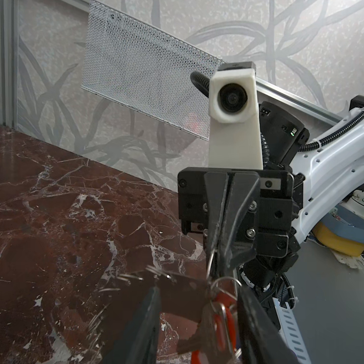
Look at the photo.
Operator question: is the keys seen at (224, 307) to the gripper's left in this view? no
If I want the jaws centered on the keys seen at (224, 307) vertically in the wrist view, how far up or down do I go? 8 millimeters down
